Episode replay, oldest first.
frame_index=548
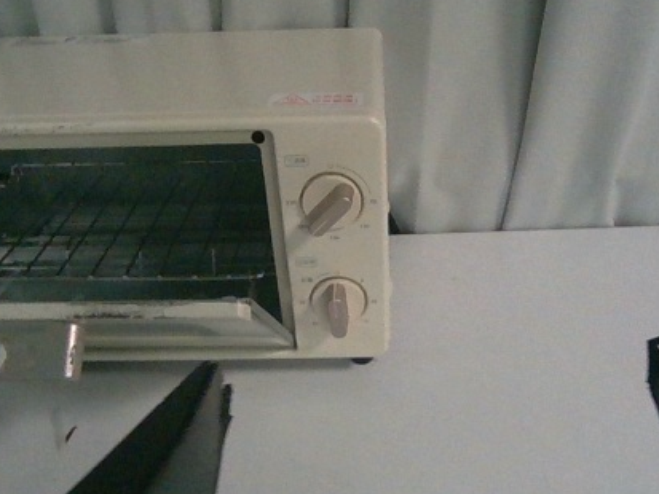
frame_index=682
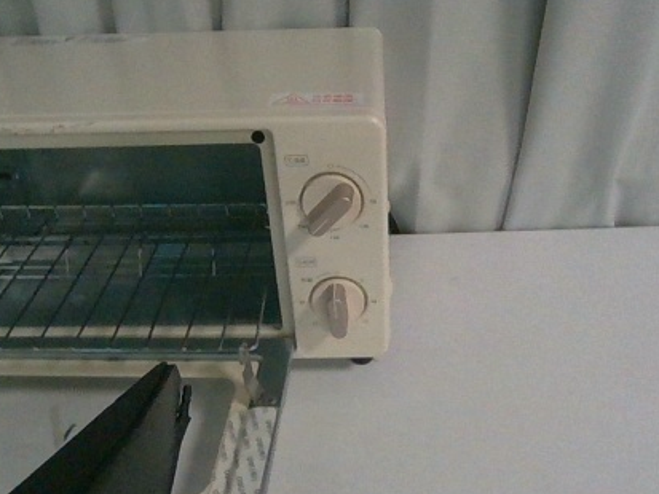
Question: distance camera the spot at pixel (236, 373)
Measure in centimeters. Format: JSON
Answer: {"value_cm": 41.7}

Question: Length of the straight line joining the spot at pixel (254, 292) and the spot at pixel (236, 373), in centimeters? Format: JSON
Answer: {"value_cm": 7.5}

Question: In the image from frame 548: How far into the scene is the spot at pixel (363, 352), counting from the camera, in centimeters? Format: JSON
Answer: {"value_cm": 43.5}

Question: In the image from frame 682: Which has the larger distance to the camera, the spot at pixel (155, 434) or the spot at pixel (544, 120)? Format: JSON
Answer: {"value": "spot at pixel (544, 120)"}

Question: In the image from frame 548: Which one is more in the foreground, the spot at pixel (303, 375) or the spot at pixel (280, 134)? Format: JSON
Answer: {"value": "spot at pixel (280, 134)"}

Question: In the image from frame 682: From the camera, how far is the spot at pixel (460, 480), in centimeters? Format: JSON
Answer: {"value_cm": 39.2}

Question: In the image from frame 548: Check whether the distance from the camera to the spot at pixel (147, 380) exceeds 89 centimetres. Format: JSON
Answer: {"value": false}

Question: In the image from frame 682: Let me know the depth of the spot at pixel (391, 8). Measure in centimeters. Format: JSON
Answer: {"value_cm": 48.8}

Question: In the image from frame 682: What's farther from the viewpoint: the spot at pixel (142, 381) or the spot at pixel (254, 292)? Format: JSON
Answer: {"value": "spot at pixel (254, 292)"}

